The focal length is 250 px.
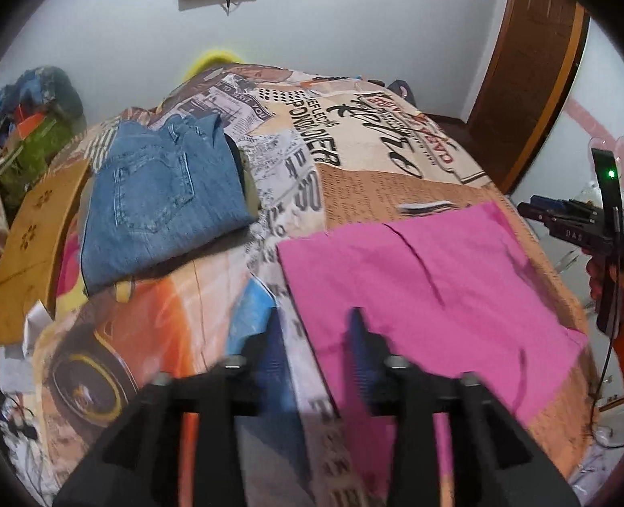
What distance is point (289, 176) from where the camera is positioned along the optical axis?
0.316 meters

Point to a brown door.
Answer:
(528, 86)

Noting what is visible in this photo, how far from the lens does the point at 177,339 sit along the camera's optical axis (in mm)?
189

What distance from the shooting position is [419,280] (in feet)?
0.543

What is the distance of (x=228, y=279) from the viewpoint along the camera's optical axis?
9.31 inches

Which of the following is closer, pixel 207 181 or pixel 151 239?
pixel 151 239

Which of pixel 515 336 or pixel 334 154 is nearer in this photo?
pixel 515 336

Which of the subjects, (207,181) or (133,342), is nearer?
(133,342)

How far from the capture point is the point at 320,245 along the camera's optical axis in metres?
0.192

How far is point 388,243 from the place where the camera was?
18.5 centimetres

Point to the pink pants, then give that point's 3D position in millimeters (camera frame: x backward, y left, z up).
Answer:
(427, 284), at (-164, -83, -22)

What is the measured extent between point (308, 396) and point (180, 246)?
0.607ft

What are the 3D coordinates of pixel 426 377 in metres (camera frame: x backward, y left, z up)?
(-0.066, -0.037, -0.040)

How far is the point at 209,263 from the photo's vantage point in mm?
245

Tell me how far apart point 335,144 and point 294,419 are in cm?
32.6

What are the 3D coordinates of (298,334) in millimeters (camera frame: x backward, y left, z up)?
(-166, 10, -56)

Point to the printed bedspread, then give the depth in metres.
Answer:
[355,163], 0.317 metres

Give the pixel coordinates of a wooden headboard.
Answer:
(29,243)

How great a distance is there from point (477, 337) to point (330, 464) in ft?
0.431

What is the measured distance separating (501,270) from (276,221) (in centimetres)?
23.4

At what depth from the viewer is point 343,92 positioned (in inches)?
19.94
